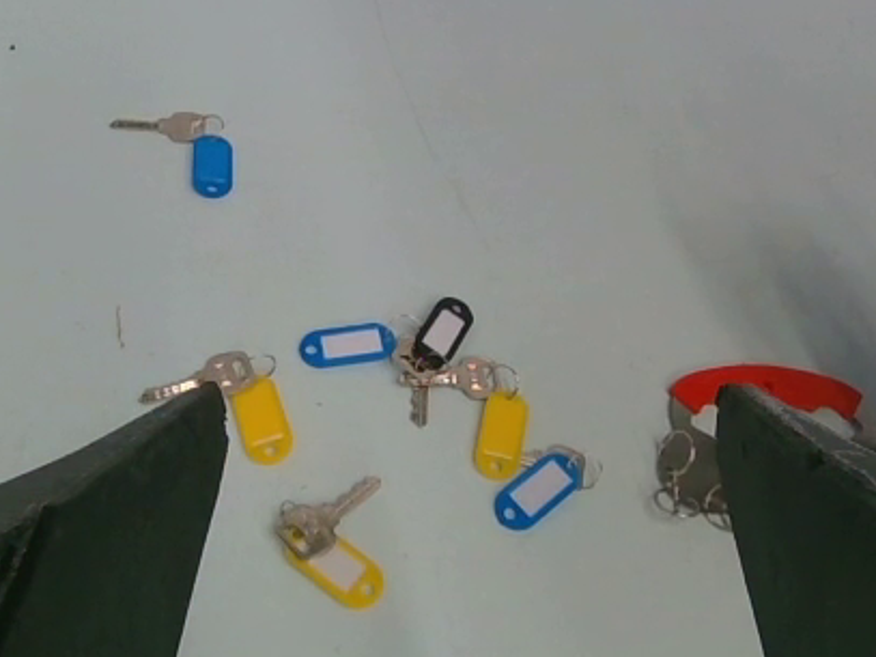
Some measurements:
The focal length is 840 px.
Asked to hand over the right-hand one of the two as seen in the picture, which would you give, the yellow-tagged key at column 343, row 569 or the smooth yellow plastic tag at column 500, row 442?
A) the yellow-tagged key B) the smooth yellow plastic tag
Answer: B
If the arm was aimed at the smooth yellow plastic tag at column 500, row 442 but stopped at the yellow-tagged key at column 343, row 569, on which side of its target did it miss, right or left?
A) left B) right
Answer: A
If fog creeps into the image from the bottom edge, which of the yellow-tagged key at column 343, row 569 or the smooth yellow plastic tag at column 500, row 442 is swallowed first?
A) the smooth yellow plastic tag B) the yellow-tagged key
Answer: B
